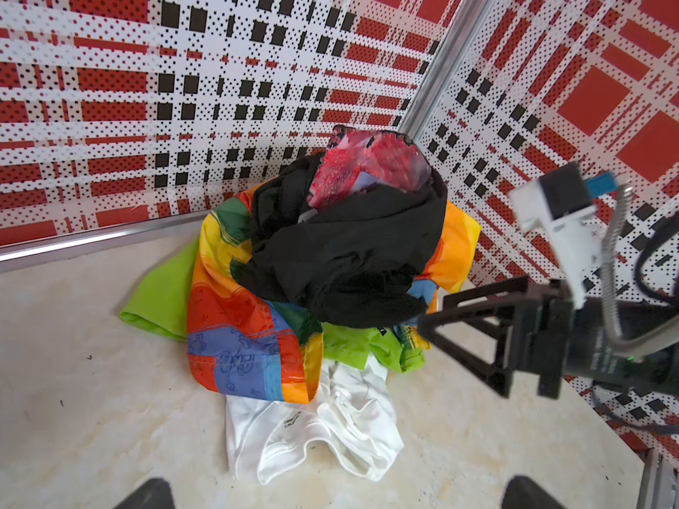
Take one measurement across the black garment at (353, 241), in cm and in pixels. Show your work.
Actual span ≈ 21.5 cm
Edge pixels: (251, 222), (431, 256)
Apparent span = √((431 − 251)² + (256 − 222)²) = 183 px
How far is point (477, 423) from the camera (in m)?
0.50
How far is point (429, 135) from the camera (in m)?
0.74
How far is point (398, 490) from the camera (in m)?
0.40
